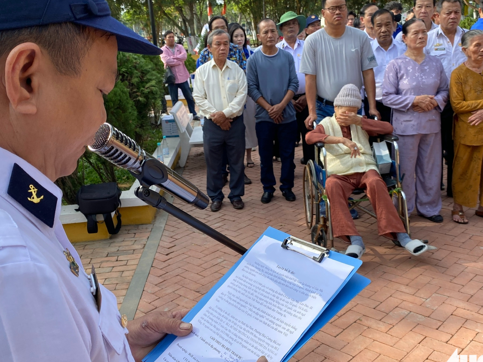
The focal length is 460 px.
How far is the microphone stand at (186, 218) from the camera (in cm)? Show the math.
Edges: (136, 189), (247, 249)
Real size across the view ≈ 37.4 cm
Apparent size = √((247 − 136)² + (249 − 189)²) = 126 px
Depth = focal length × real size ÷ apparent size = 460 × 37.4 ÷ 126 = 136.5 cm
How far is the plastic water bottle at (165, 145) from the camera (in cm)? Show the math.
Edges: (164, 136), (166, 157)
Real size across the view ≈ 33.9 cm
Apparent size = √((166 − 164)² + (157 − 136)²) = 21 px
Depth = focal length × real size ÷ apparent size = 460 × 33.9 ÷ 21 = 742.6 cm
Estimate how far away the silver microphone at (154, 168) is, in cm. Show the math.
Edges: (95, 133), (207, 207)
Real size across the view ≈ 37.4 cm
Apparent size = √((207 − 95)² + (207 − 133)²) = 134 px
Depth = focal length × real size ÷ apparent size = 460 × 37.4 ÷ 134 = 128.4 cm
